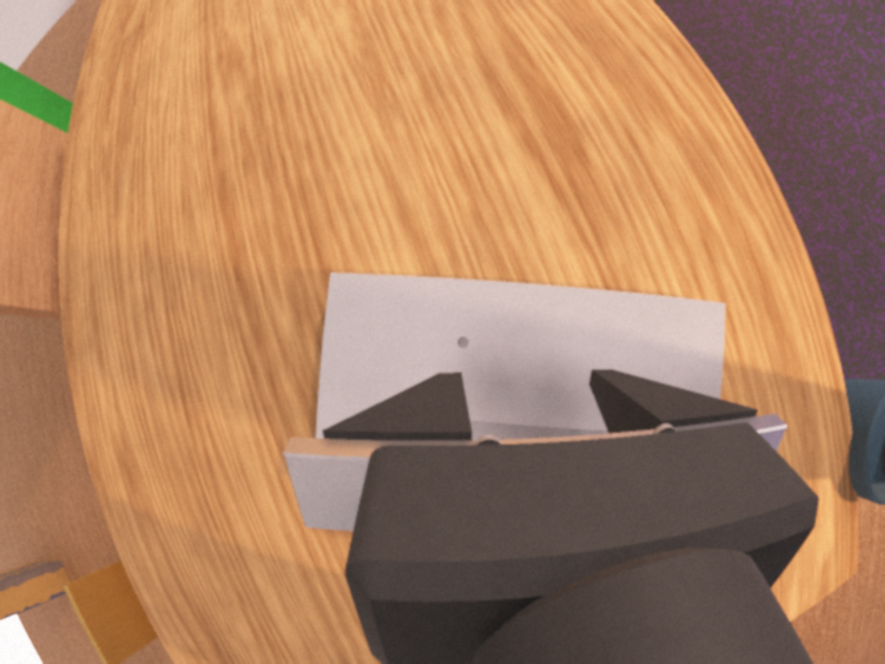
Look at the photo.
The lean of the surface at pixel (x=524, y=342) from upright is 90°.
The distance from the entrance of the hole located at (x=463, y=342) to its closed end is 0.2 in.
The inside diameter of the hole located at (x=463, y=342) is 0.2 in.
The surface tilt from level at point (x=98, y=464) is 0°.
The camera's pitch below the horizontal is 80°.
